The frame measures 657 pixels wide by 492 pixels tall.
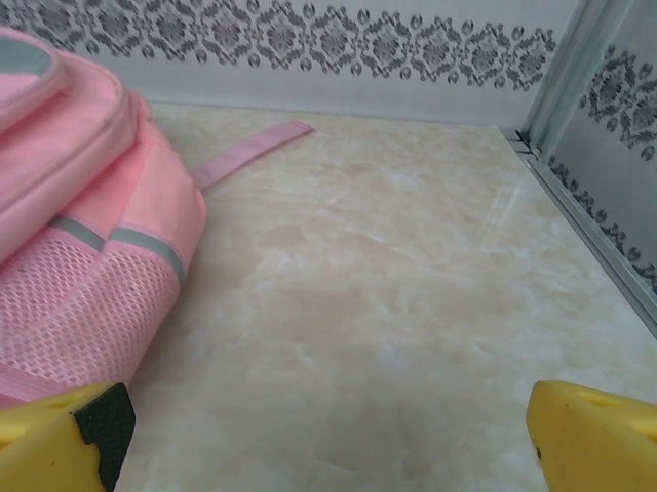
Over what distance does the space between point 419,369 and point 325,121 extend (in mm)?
316

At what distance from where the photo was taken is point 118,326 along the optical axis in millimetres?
181

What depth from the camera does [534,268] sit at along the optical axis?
31.0 cm

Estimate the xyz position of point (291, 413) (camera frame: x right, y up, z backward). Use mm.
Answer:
(-19, -84, -208)

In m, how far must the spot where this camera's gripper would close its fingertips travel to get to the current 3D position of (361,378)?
0.140

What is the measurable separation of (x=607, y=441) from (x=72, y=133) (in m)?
0.256

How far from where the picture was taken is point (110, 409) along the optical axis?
0.282 feet

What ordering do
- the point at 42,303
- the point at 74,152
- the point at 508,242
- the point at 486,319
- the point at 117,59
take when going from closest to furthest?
the point at 42,303, the point at 74,152, the point at 486,319, the point at 508,242, the point at 117,59

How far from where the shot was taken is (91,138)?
219mm

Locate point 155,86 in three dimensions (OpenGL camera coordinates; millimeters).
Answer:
(-203, 193, -471)

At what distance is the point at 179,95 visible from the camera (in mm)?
477

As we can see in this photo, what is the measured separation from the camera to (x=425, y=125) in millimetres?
478

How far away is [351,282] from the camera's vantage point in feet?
0.921

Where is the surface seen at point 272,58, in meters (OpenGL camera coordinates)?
(-0.065, 0.221, -0.462)

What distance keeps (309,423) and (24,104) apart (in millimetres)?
219

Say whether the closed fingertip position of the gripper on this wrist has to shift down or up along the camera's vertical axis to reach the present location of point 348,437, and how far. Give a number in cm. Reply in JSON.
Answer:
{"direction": "down", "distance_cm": 5.9}

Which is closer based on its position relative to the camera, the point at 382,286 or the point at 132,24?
the point at 382,286

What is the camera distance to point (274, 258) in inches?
11.39

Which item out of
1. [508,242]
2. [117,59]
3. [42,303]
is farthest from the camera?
[117,59]

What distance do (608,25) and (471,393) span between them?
0.437 meters

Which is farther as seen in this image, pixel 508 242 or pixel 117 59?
pixel 117 59

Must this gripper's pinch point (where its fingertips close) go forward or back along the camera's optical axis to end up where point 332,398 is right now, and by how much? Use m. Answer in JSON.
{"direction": "forward", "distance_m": 0.123}

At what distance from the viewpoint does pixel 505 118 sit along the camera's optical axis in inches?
20.59

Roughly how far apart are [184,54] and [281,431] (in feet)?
1.393

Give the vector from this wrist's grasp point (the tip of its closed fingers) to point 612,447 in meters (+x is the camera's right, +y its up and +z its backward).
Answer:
(0.047, 0.002, 0.026)

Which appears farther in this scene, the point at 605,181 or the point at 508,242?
the point at 605,181

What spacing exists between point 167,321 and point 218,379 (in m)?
0.052
